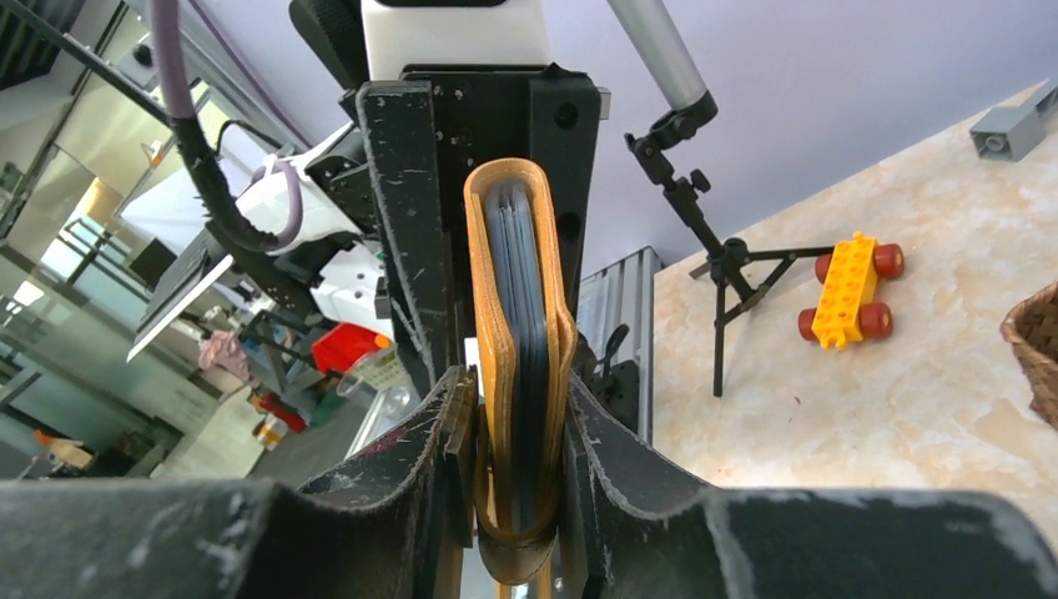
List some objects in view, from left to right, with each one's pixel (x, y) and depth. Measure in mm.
1. black tripod: [726, 258]; 490 mm
2. yellow toy car: [846, 311]; 411 mm
3. gray metal block: [1006, 132]; 423 mm

